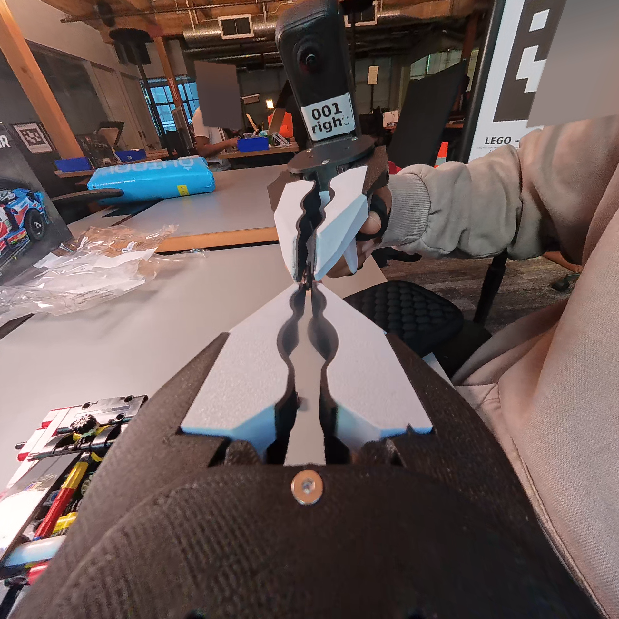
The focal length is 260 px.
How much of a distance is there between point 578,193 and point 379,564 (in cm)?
37.4

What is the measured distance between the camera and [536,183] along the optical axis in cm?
28.7

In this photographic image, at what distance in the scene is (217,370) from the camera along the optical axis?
3.17 inches

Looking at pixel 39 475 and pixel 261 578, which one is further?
pixel 39 475

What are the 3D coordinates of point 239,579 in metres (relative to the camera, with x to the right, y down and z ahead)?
(-0.011, 0.041, 0.040)

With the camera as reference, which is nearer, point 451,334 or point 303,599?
point 303,599

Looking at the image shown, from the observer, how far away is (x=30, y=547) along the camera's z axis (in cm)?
12.3

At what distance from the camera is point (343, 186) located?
0.571 feet

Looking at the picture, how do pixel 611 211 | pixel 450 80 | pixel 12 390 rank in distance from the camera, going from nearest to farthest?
1. pixel 611 211
2. pixel 12 390
3. pixel 450 80

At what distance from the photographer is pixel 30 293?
1.197ft

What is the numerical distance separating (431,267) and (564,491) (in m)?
1.908

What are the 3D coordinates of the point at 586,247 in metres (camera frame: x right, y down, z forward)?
(0.246, -0.055, 0.231)

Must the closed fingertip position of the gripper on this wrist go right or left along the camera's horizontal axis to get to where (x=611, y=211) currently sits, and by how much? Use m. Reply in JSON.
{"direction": "right", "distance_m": 0.233}

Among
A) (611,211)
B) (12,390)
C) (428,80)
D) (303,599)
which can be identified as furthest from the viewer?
(428,80)

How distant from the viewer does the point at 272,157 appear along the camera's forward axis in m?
2.497

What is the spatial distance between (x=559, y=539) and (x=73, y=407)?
0.338 m

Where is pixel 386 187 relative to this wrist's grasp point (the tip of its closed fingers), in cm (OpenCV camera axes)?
(7.6, -10.5, 10.2)

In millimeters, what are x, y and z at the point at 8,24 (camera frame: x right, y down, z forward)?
(-2936, -2782, 2534)

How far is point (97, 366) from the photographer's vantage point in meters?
0.314

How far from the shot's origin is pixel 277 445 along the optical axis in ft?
0.711

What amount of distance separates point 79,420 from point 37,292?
0.298 m

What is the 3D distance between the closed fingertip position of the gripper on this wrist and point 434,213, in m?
0.222

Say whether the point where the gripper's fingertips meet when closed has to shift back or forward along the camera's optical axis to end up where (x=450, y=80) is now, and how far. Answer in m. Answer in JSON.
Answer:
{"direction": "forward", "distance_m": 0.678}

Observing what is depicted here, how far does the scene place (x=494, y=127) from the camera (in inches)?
18.95

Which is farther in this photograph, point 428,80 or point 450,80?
point 428,80

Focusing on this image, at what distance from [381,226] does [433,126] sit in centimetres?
98.3

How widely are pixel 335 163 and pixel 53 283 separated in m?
0.431
